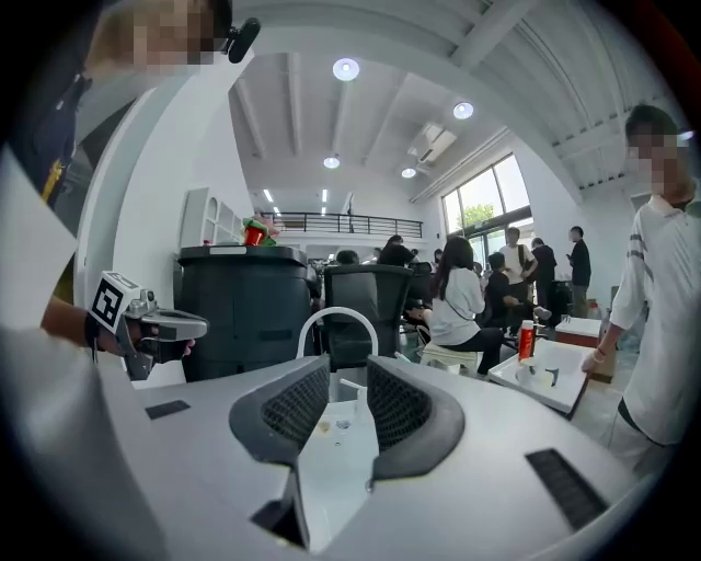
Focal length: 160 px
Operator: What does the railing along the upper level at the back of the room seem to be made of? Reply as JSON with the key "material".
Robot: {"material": "metal"}
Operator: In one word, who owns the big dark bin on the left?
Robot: Unknown
Operator: If you measured straight from the white arched faucet located at (337, 330) to the spot at pixel (406, 239) with a ruler, what would you get? Use feet. No need to be exact.
Robot: 20 ft
Operator: What's the depth to the spot at pixel (271, 146)? Use feet. No need to be exact.
Robot: 15 ft
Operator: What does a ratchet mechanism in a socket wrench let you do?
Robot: It lets you keep turning a fastener in one direction without taking the wrench off to reposition it.
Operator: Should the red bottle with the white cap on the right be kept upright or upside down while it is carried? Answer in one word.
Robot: Upright
